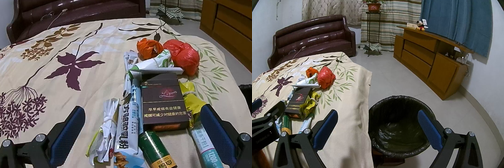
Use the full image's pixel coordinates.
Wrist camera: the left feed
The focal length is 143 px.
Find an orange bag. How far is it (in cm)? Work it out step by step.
Pixel: (148, 49)
Edge pixels: (137, 51), (161, 44)
Span in the image = √((161 − 137)² + (51 − 44)²) = 25 px
Real span ≈ 5.0 cm
Distance = focal length × real span ÷ span in the image = 143 × 5.0 ÷ 25 = 28.6 cm
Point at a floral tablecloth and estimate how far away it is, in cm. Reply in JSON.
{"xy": [52, 88], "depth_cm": 22.2}
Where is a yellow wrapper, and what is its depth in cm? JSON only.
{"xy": [193, 100], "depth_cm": 17.3}
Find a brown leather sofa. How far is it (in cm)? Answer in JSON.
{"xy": [77, 5], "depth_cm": 176.1}
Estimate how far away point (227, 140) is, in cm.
6.4
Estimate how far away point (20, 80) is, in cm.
23.7
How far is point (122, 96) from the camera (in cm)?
21.3
